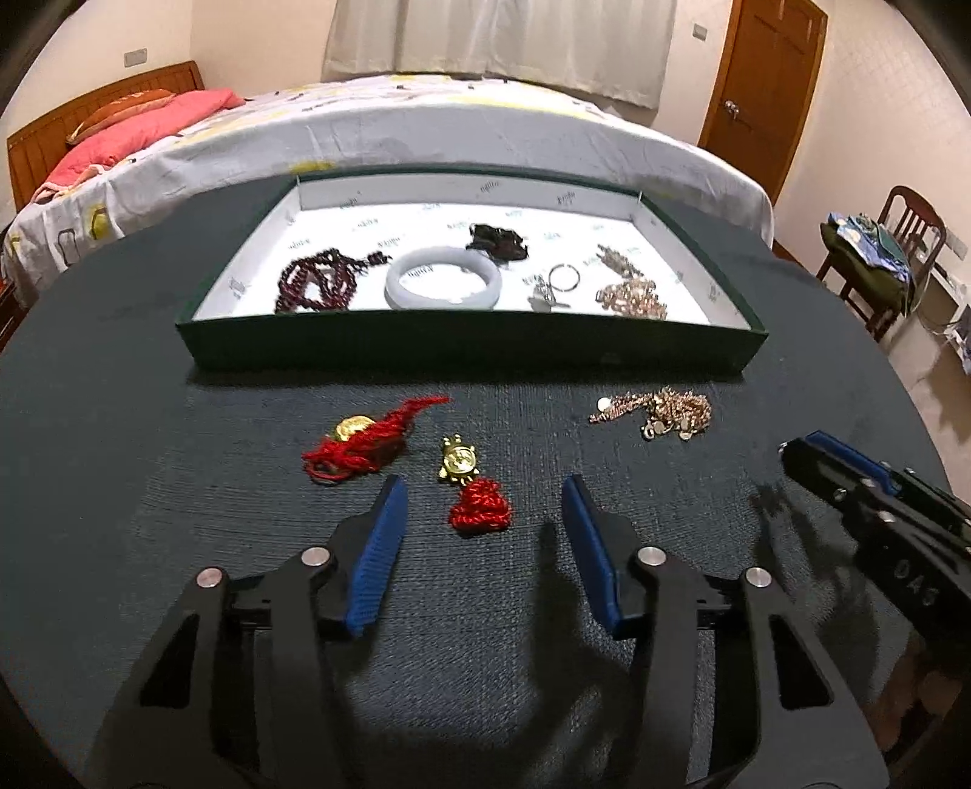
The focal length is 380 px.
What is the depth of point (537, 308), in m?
0.213
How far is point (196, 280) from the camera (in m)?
0.209
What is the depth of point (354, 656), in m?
0.093
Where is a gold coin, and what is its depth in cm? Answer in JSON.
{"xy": [349, 425], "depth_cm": 14.3}
